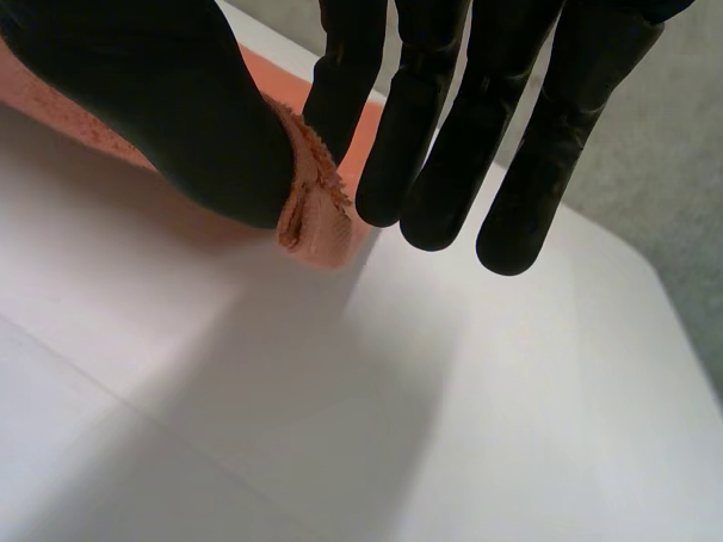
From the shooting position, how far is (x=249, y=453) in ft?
0.505

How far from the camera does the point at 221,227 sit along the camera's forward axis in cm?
22.3

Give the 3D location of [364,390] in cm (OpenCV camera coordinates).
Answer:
(0.1, 5.0, 19.6)

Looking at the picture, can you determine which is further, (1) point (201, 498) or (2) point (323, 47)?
(2) point (323, 47)

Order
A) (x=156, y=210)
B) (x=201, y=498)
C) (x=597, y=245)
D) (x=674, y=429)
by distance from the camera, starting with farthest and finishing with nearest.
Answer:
(x=597, y=245)
(x=674, y=429)
(x=156, y=210)
(x=201, y=498)

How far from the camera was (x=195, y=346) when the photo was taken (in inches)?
6.83

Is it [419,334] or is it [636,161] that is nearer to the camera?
[419,334]

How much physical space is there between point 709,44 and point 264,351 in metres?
0.568

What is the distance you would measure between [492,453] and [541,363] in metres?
0.091

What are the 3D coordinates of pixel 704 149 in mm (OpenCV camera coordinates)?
(390, -138, 525)

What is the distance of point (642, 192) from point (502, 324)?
0.399 metres

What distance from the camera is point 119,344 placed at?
160 millimetres

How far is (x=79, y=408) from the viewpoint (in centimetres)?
14.0

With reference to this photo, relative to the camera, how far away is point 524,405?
23.7 centimetres

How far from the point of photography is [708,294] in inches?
23.32

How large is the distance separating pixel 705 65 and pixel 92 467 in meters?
0.633

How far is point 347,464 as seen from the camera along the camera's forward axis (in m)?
0.167

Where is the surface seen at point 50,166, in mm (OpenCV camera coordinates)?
(-134, -45, 200)

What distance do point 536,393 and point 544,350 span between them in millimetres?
45

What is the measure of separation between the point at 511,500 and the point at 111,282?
0.177 m

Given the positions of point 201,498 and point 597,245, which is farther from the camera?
point 597,245

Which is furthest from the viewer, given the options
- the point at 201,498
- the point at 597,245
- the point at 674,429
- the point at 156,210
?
the point at 597,245

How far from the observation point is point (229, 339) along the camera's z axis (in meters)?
0.183
